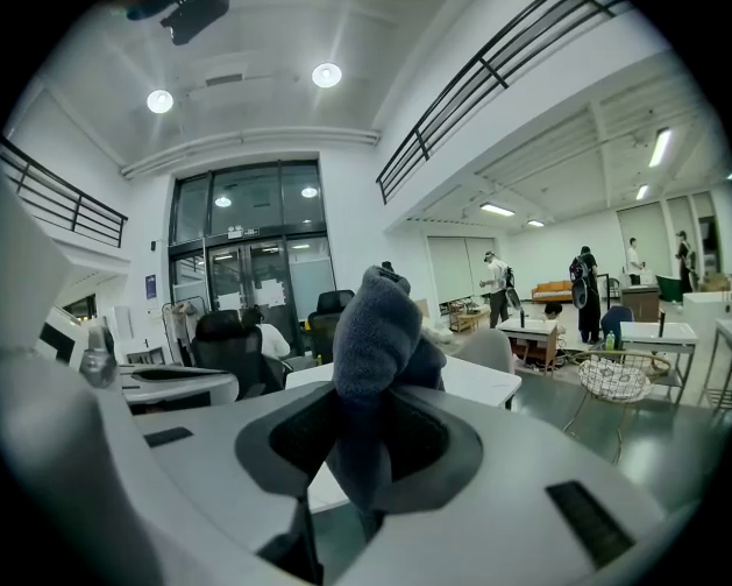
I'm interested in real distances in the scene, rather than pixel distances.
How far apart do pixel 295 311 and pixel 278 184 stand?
2875 millimetres

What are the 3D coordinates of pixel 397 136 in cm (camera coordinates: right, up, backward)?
(64.1, 316.6, -285.9)

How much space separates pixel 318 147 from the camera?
11.035ft

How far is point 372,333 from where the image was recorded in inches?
3.39

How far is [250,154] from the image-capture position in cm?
279.4

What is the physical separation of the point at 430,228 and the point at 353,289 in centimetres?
256.3

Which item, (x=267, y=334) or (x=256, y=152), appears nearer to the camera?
(x=267, y=334)

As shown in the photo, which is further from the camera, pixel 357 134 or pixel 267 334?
pixel 357 134

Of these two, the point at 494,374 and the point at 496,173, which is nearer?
the point at 494,374

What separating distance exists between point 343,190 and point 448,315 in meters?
3.930

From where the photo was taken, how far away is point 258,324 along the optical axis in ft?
4.472

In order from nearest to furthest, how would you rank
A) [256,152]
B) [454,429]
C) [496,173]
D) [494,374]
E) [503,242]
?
[454,429] < [494,374] < [496,173] < [256,152] < [503,242]

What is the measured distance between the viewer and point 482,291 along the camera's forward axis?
15.784 ft

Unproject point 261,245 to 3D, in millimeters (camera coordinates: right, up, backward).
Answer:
(-2125, 979, -3198)

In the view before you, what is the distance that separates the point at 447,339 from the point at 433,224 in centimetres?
292.3

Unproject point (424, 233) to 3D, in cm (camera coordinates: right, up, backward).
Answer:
(145.3, 148.7, -415.8)

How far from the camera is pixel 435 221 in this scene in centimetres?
430.0

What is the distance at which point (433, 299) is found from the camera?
13.448ft

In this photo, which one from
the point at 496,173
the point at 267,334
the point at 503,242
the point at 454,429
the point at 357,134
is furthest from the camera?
the point at 503,242

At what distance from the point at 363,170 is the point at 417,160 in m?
1.670

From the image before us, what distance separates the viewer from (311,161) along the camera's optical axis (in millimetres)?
3637

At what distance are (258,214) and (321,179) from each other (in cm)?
156.0

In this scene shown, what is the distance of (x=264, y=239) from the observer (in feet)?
10.525
